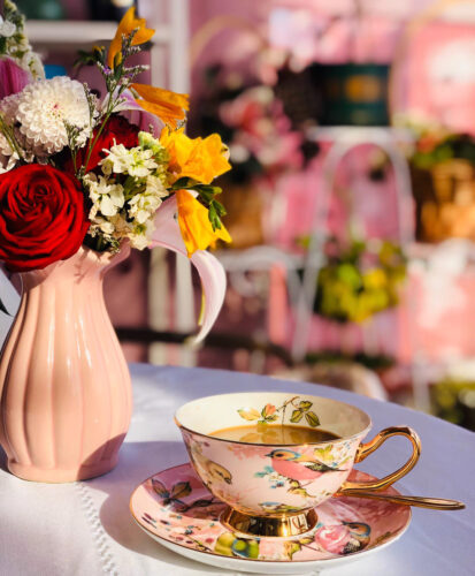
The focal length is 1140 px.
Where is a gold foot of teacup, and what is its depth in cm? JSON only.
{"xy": [269, 523], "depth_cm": 60.5}
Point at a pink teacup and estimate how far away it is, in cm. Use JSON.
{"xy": [281, 465], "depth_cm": 58.9}
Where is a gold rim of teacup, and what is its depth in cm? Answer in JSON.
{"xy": [277, 444], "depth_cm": 62.8}
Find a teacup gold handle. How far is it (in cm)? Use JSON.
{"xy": [376, 445], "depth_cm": 62.6}
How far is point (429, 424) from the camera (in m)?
0.821
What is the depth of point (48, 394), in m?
0.682
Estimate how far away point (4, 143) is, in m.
0.659
